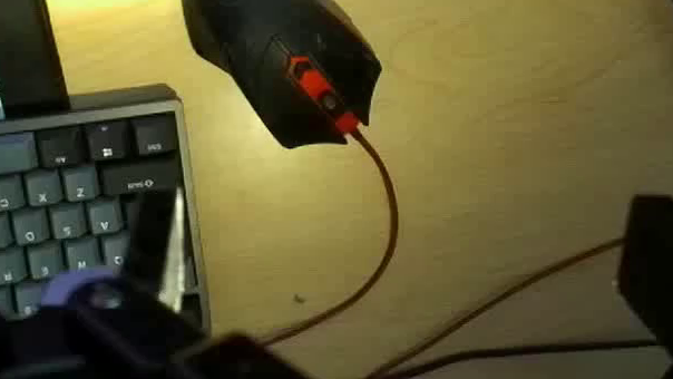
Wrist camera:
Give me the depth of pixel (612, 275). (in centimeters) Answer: 52cm.
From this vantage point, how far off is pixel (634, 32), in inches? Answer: 19in.
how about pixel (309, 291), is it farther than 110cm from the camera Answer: No.
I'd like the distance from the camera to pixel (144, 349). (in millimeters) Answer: 103mm.
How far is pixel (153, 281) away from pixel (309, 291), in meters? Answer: 0.36m.
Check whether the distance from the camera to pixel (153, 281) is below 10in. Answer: Yes.
